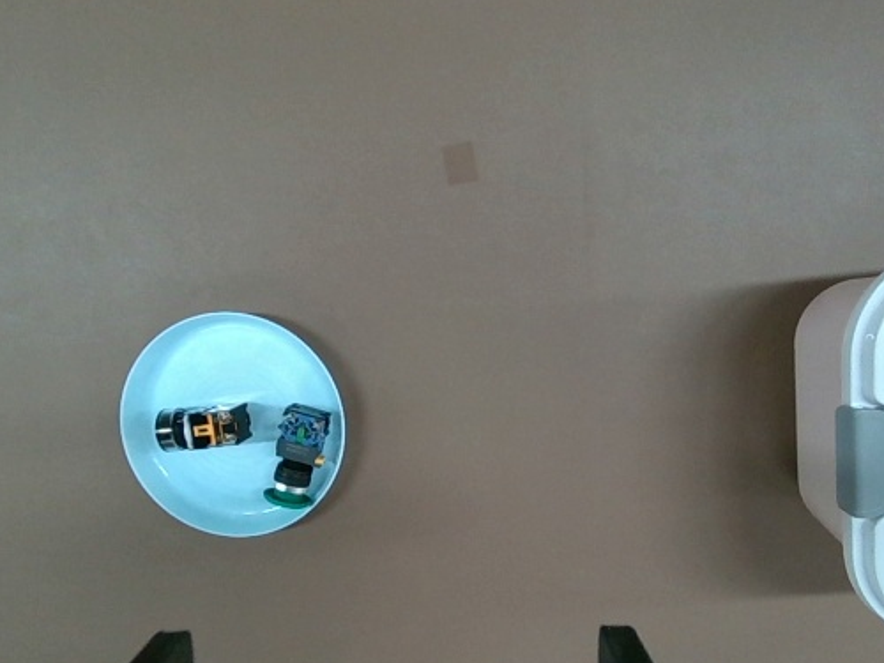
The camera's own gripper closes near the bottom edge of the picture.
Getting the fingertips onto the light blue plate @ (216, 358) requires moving 176 millimetres to the left, 48 millimetres up and 399 millimetres forward.
